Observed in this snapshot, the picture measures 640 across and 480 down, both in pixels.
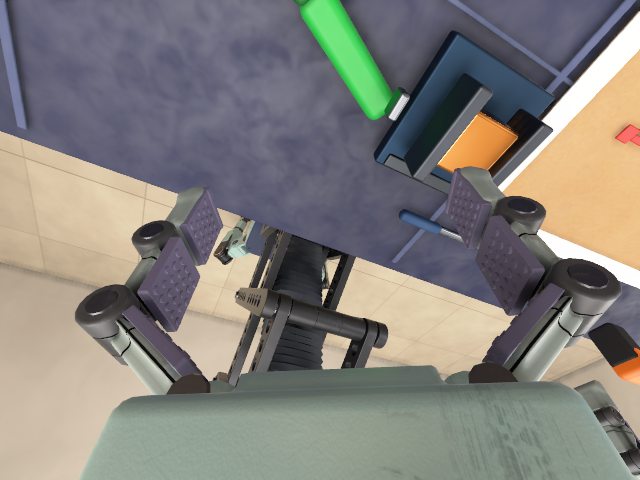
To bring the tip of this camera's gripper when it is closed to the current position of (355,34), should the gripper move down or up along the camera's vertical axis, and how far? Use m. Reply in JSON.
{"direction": "up", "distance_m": 0.169}

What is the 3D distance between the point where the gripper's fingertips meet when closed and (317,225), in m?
0.314

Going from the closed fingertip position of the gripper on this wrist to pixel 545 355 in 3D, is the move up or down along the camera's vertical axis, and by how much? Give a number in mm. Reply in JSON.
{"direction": "down", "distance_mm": 47}

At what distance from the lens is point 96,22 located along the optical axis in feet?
0.947

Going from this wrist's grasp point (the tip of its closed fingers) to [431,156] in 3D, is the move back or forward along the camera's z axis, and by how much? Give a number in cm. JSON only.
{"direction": "forward", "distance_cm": 14.6}

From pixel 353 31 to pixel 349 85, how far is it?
45 millimetres

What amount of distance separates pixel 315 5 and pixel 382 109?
11.1 centimetres

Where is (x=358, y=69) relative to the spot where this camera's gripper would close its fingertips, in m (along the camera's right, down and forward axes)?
(0.033, -0.146, 0.153)

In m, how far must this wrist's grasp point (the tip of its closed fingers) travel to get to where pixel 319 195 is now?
0.282

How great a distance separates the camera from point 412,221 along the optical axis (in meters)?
0.427

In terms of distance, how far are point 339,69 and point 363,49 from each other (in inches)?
1.09

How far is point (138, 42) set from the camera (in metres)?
0.299

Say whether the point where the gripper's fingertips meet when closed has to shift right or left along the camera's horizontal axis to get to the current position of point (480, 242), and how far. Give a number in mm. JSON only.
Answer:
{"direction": "right", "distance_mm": 59}

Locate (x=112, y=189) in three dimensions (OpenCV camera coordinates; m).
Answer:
(-0.887, -0.216, 1.283)

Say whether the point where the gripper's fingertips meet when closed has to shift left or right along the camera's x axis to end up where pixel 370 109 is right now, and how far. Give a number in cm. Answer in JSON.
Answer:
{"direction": "right", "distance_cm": 4.9}

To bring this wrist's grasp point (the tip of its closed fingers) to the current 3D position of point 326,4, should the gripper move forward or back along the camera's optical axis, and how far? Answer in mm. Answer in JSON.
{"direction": "forward", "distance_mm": 120}

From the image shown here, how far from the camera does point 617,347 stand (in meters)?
0.516

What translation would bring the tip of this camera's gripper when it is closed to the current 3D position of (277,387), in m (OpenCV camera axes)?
(-0.012, 0.046, -0.084)

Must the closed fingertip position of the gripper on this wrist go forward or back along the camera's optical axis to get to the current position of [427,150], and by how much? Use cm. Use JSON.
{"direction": "forward", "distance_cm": 15.0}

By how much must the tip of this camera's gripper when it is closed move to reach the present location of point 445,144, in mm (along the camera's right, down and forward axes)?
(111, -69, 138)
